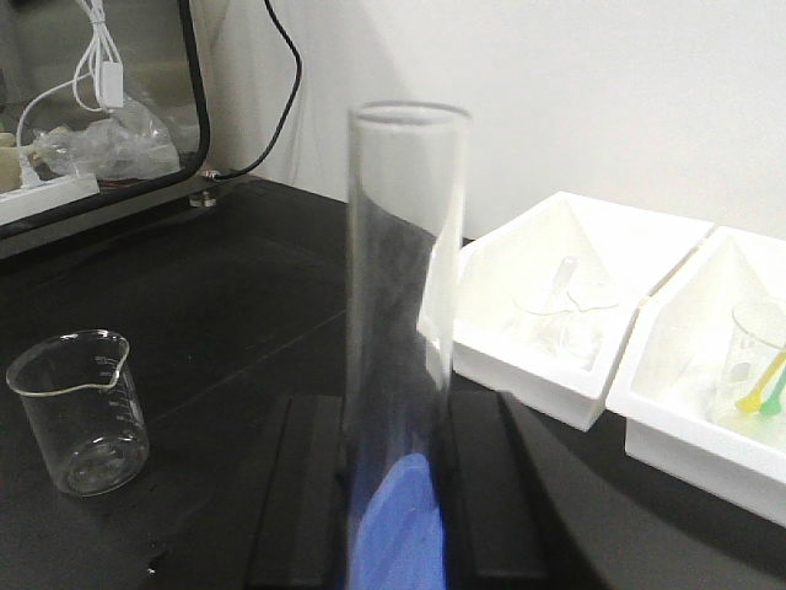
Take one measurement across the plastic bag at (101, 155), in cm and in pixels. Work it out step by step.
Actual size ≈ 15.3 cm
Edges: (63, 174), (166, 126)
Size in pixels = √((166 - 63)² + (174 - 126)²) = 114 px
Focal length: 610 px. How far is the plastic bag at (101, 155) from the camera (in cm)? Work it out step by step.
Distance = focal length × actual size / size in pixels = 610 × 15.3 / 114 = 81.9 cm
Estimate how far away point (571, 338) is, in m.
0.56
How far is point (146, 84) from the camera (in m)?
0.83
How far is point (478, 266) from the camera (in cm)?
53.1
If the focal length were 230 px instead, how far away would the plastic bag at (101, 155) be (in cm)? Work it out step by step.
Distance = focal length × actual size / size in pixels = 230 × 15.3 / 114 = 30.9 cm
